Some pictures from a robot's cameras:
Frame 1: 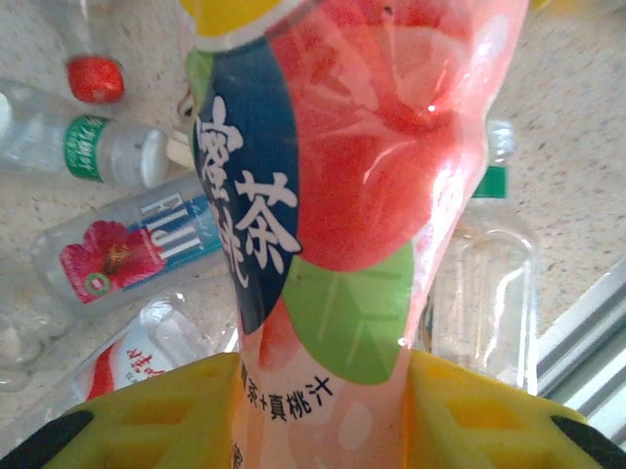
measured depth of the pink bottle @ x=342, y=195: 54 mm.
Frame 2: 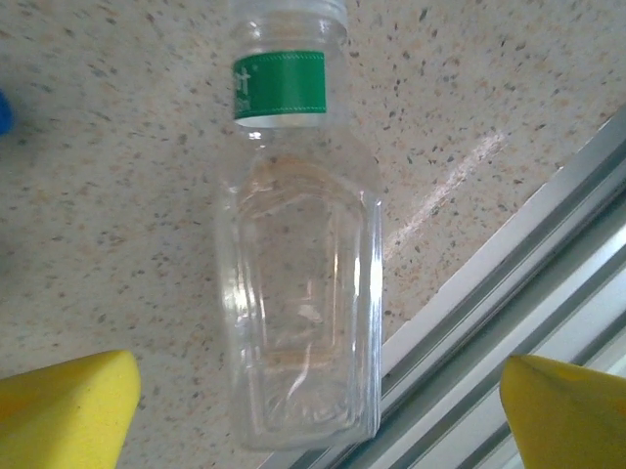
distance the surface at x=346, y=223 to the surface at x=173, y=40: 106 mm.
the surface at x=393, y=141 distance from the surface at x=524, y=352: 128 mm.
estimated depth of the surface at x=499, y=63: 167 mm.
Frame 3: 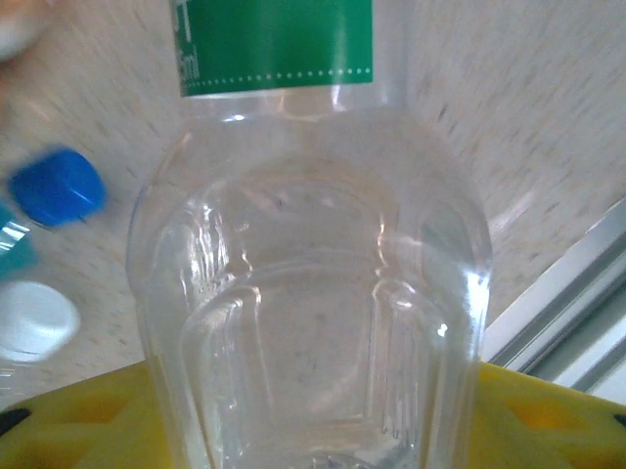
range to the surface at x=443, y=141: 190 mm.
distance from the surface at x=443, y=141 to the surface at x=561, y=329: 121 mm.
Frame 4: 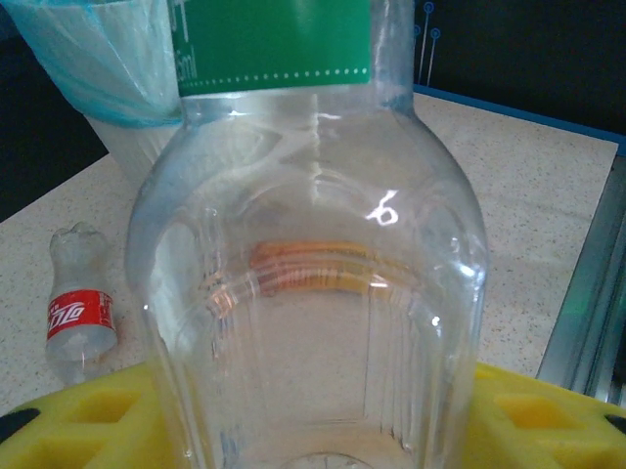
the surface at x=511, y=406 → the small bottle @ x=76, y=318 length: 407 mm.
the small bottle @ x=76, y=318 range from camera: 371 mm.
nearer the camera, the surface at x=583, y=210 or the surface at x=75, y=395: The surface at x=75, y=395.
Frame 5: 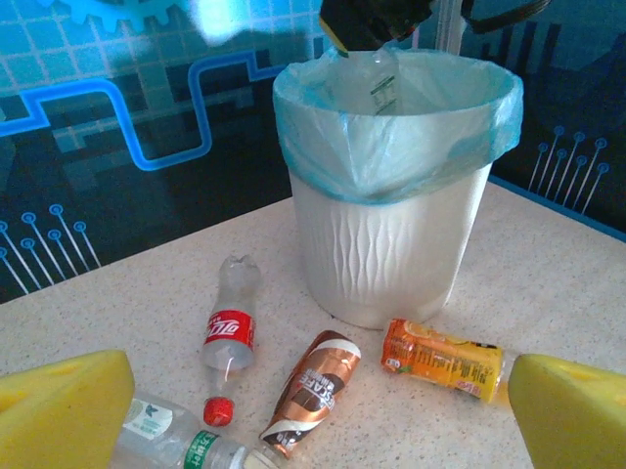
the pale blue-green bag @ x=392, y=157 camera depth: 337 mm.
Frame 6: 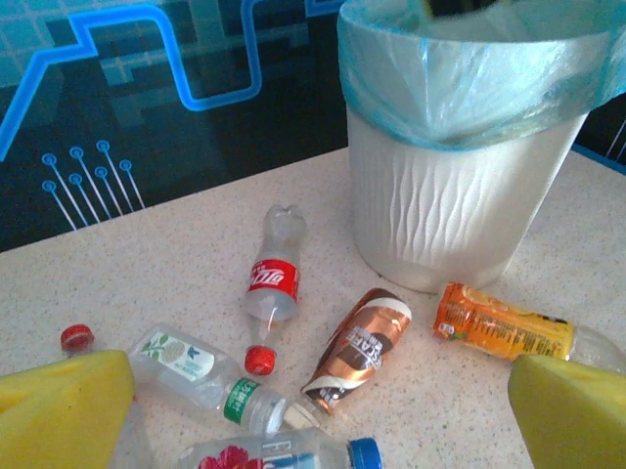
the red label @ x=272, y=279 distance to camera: 430 mm.
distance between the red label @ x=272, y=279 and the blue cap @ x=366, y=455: 198 mm.
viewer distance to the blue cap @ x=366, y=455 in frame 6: 308 mm.
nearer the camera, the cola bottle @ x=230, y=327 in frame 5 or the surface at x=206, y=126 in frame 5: The cola bottle @ x=230, y=327 in frame 5.
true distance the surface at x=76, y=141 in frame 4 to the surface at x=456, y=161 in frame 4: 595 mm.
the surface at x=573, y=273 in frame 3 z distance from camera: 199 mm.
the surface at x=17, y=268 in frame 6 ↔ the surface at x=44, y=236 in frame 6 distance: 66 mm.
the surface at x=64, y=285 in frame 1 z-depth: 206 mm.
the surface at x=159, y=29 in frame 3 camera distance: 186 mm.
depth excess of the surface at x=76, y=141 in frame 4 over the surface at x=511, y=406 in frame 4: 542 mm.
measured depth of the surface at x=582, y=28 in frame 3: 187 mm.
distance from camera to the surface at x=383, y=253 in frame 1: 57 mm.
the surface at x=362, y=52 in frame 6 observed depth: 328 mm.
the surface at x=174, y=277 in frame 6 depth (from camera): 525 mm.
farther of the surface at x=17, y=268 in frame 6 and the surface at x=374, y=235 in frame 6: The surface at x=17, y=268 in frame 6.
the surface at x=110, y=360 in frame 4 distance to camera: 403 mm.
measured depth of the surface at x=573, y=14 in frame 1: 267 mm.
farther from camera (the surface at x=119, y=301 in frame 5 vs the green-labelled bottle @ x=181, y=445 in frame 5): The surface at x=119, y=301 in frame 5.
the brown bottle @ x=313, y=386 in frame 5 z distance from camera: 391 mm.
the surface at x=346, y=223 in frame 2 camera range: 120 mm.
